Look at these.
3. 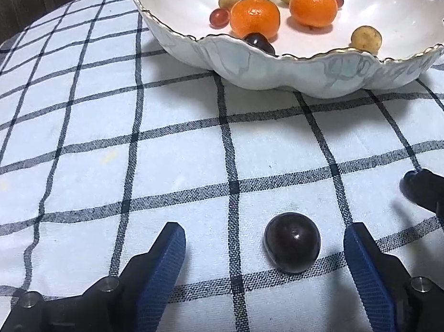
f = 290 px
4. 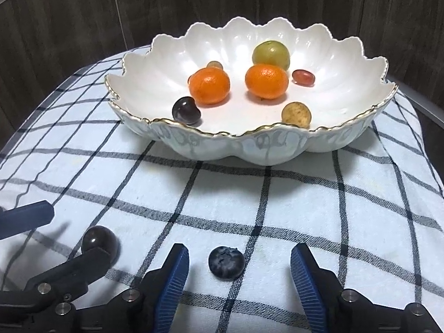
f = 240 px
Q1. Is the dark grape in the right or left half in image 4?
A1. left

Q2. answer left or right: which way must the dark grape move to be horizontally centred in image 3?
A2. left

